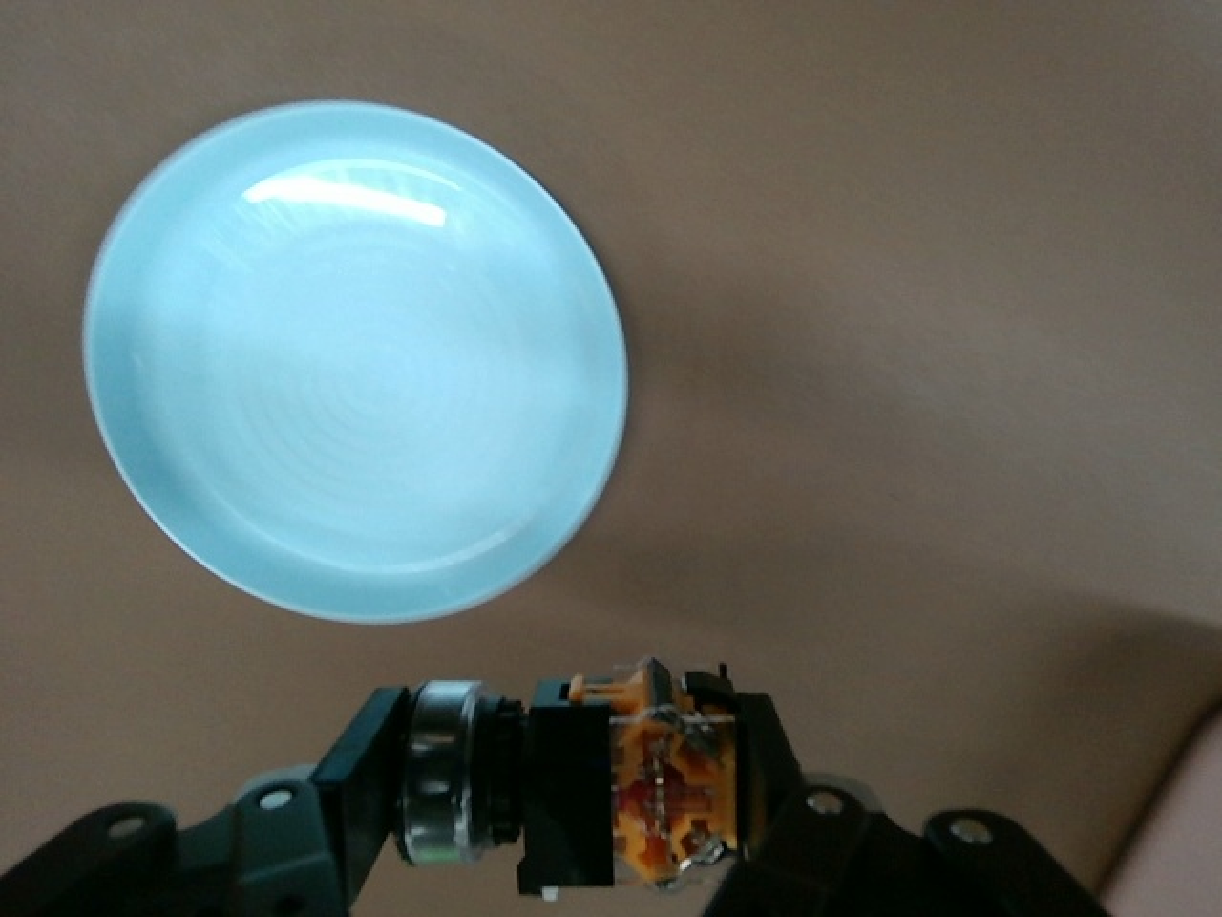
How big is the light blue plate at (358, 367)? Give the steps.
True span: about 18.7 cm
Opposite edges: (107, 237), (602, 485)
Span in pixels = sqrt((602 - 107)^2 + (485 - 237)^2) = 554 px
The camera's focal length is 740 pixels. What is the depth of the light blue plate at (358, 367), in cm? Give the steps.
Depth = focal length * true span / span in pixels = 740 * 18.7 / 554 = 25.0 cm
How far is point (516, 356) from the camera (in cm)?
27.7
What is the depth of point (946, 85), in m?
0.275
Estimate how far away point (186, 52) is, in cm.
24.3
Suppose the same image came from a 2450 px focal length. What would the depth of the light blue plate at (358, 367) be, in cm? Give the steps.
Depth = focal length * true span / span in pixels = 2450 * 18.7 / 554 = 82.7 cm
